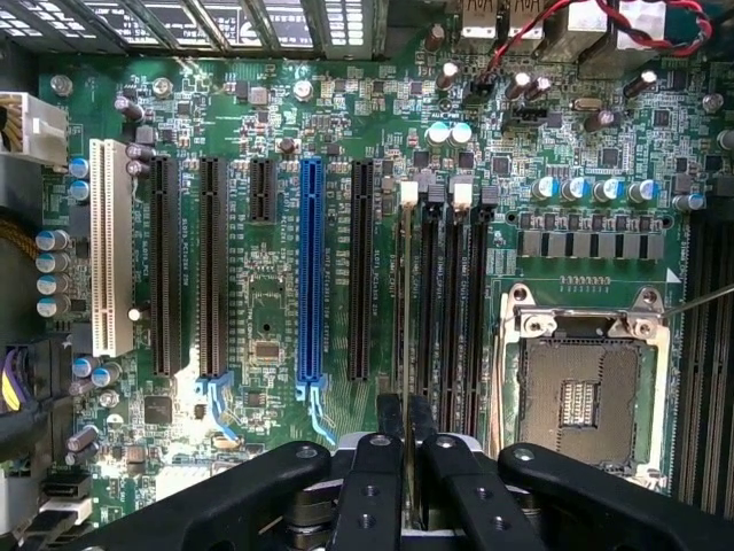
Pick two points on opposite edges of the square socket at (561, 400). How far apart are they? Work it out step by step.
Real span ≈ 4.8 cm
Edge pixels: (522, 400), (633, 402)
Span in pixels = √((633 − 522)² + (402 − 400)²) = 111 px
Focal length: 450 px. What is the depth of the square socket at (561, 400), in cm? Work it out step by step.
Distance from the camera = focal length × real span / span in pixels = 450 × 4.8 / 111 = 19.5 cm
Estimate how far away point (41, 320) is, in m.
0.190
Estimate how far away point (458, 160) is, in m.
0.186
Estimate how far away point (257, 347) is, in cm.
19.1
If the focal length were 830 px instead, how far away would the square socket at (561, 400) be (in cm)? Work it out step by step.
Distance from the camera = focal length × real span / span in pixels = 830 × 4.8 / 111 = 35.9 cm
